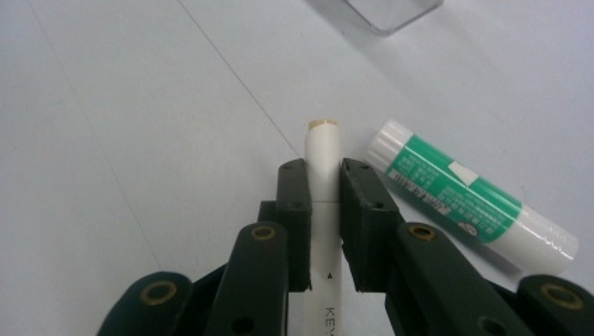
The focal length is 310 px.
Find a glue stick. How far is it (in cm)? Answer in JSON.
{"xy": [500, 220], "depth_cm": 13.4}
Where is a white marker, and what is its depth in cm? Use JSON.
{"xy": [322, 140], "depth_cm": 10.1}
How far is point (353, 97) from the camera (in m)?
0.185
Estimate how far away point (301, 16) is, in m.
0.211
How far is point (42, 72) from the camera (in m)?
0.201
